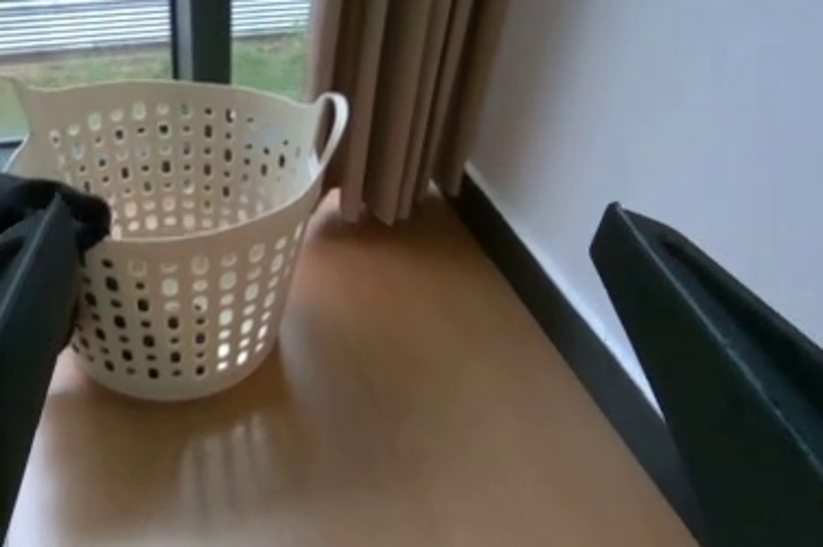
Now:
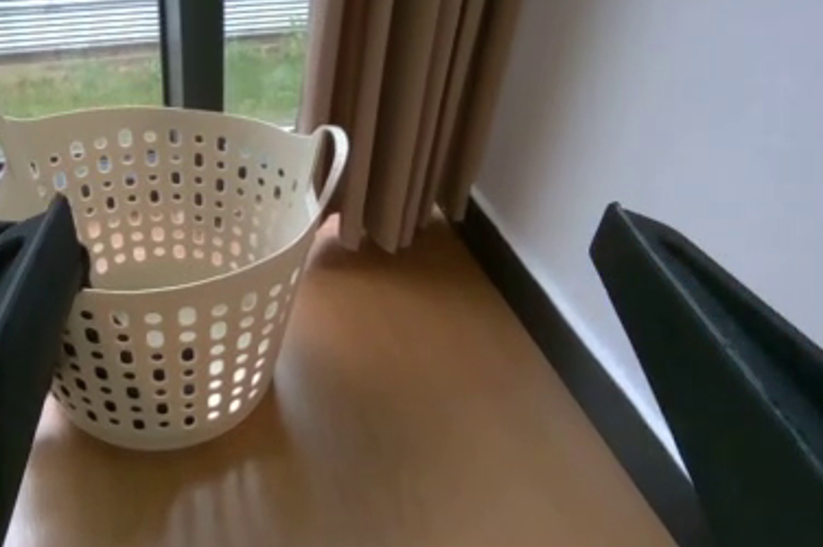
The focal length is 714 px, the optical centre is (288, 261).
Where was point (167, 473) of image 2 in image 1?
[178, 424]
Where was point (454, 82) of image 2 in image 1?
[451, 62]
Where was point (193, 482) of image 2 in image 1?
[203, 431]
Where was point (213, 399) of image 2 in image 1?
[222, 349]
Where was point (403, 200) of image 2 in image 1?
[400, 176]
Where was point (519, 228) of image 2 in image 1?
[513, 202]
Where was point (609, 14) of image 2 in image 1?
out of view
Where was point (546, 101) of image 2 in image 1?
[537, 79]
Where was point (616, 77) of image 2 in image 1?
[601, 52]
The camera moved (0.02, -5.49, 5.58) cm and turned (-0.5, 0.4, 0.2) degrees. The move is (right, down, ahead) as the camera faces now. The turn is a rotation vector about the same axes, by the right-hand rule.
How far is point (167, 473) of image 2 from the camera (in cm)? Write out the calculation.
Same point in image 1: (178, 424)
Lens distortion: small
Corrected for the turn = (178, 424) rotated by (0.5, -0.4, -0.2) degrees = (174, 418)
Parallax in y = 418 - 473 = -55 px
Pixels from centre = 418 - 261 = 157 px
Depth = (focal length · move down - pixels from centre · move ahead) / parallax = (714 · (-5.49) - 157 · 5.58) / (-55) = (-3919.86 - 876.06) / (-55) = -4795.92 / (-55) = 87.2 cm
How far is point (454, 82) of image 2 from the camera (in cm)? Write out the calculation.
Same point in image 1: (451, 62)
Lens distortion: small
Corrected for the turn = (451, 62) rotated by (0.5, -0.4, -0.2) degrees = (445, 55)
Parallax in y = 55 - 82 = -27 px
Pixels from centre = 55 - 261 = -206 px
Depth = (focal length · move down - pixels from centre · move ahead) / parallax = (714 · (-5.49) - (-206) · 5.58) / (-27) = (-3919.86 - (-1149.48)) / (-27) = -2770.38 / (-27) = 102.6 cm
